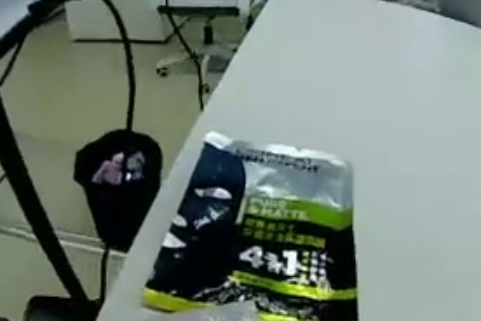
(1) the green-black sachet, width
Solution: Something like 0.115 m.
